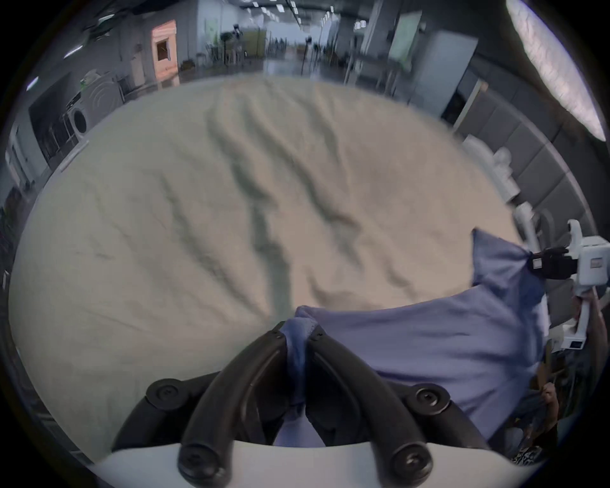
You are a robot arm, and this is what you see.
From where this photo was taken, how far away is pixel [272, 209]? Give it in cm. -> 16.3 cm
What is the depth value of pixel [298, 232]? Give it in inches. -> 6.2 in
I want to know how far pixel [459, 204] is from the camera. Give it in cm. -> 25.5 cm
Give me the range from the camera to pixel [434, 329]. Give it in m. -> 0.134 m
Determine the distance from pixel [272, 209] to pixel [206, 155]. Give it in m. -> 0.126 m
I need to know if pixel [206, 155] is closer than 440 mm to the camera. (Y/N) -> Y
